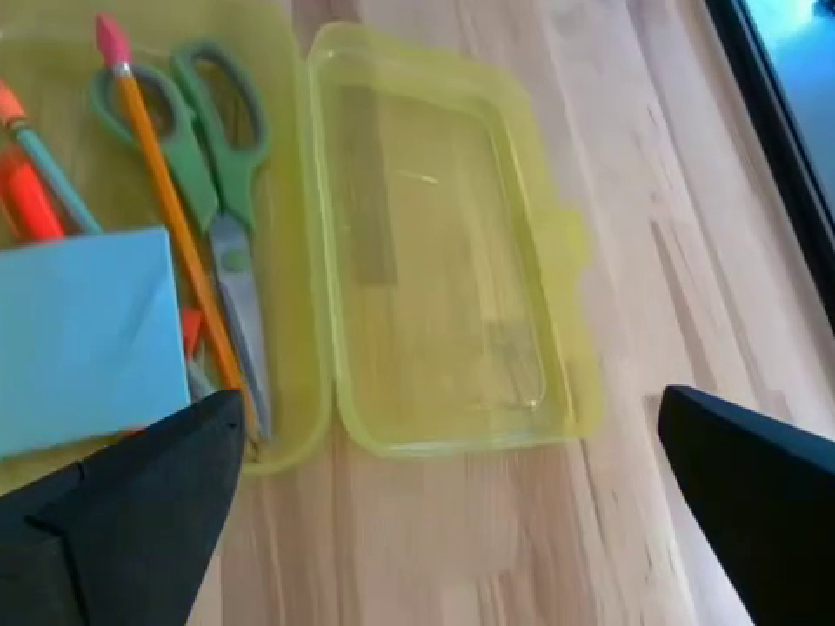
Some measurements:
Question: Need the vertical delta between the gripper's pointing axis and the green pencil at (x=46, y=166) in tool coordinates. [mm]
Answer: 32 millimeters up

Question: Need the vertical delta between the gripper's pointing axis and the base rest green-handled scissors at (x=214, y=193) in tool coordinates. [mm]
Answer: 18 millimeters up

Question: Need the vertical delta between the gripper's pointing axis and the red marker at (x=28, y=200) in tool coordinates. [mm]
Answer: 20 millimeters up

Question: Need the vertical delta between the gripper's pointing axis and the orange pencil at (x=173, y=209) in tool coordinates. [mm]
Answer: 14 millimeters up

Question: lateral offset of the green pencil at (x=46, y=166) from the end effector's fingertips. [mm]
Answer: 161 millimeters to the left

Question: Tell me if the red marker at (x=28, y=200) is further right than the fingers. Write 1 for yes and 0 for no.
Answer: 0

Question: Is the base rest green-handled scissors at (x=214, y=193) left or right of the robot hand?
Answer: left

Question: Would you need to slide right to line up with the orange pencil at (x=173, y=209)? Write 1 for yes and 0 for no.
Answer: 0

